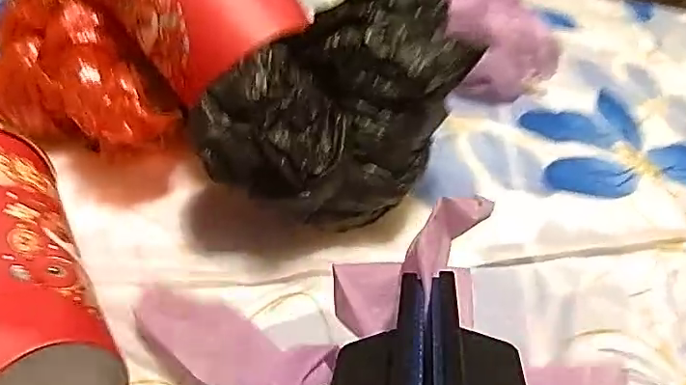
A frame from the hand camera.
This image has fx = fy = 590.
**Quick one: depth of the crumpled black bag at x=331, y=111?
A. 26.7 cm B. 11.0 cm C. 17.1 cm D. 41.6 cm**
C

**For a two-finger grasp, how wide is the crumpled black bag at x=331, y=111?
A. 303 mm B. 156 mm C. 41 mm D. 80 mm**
D

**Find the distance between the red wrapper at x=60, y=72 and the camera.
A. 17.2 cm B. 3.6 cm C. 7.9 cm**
A

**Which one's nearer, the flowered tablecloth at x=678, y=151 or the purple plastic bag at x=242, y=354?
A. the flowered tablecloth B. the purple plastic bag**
B

